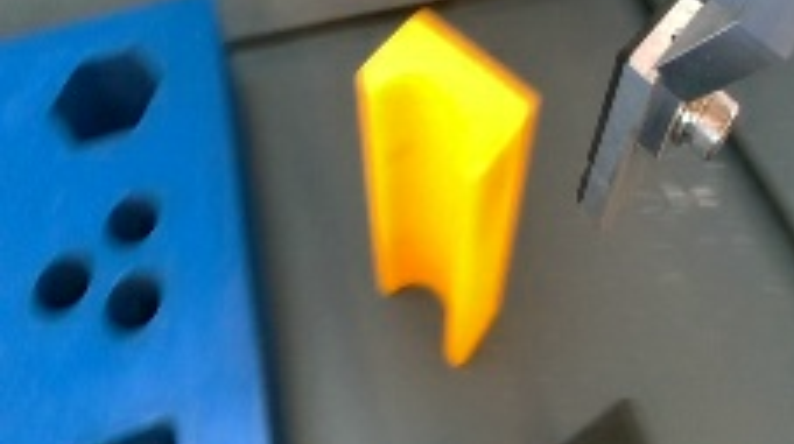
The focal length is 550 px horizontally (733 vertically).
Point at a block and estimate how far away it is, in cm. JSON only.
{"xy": [445, 131], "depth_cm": 17.6}
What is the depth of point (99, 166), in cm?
21.1
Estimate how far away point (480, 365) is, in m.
0.230
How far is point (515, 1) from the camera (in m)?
0.342
